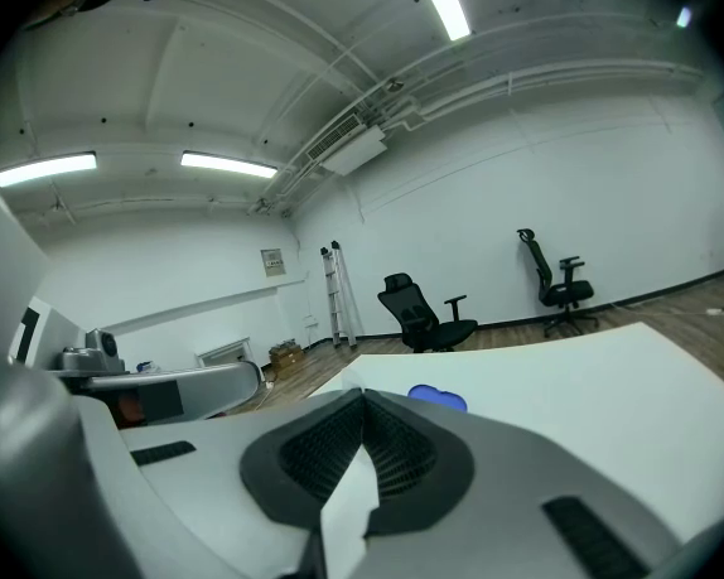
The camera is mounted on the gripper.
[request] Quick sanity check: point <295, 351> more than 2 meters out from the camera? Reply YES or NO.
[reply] YES
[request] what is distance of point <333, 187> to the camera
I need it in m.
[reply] approximately 3.31 meters
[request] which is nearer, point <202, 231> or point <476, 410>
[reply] point <476, 410>
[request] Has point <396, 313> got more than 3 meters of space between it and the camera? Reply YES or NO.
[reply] NO
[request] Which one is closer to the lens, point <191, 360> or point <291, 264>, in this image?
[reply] point <191, 360>
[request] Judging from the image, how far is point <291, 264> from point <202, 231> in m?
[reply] approximately 1.85 meters
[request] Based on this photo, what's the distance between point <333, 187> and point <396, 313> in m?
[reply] approximately 2.75 meters
